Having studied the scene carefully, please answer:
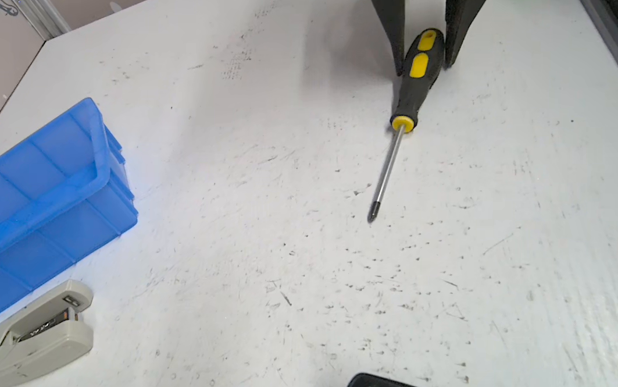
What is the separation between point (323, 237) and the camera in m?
0.271

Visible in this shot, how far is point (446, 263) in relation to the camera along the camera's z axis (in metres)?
0.241

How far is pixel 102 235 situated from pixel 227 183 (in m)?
0.118

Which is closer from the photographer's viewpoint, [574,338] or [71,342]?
[574,338]

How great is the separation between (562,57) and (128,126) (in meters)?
0.388

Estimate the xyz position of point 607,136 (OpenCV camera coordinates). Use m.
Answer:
(0.166, -0.028, 0.267)

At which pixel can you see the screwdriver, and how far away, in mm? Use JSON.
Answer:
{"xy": [414, 73], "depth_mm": 315}

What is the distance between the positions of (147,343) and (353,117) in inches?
8.89

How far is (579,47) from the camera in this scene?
0.314 meters

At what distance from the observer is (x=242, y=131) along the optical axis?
35.9cm

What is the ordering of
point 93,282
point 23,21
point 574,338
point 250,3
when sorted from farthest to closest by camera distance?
point 23,21, point 250,3, point 93,282, point 574,338

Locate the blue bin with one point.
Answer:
(19, 223)

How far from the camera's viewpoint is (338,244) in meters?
0.265

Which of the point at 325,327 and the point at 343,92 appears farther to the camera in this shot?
the point at 343,92

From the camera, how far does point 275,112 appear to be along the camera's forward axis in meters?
0.361

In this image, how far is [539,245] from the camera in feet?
0.774

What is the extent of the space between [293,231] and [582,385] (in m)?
0.165

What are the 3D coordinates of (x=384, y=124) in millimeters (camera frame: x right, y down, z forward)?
(54, -47, 319)

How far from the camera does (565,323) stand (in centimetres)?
21.0
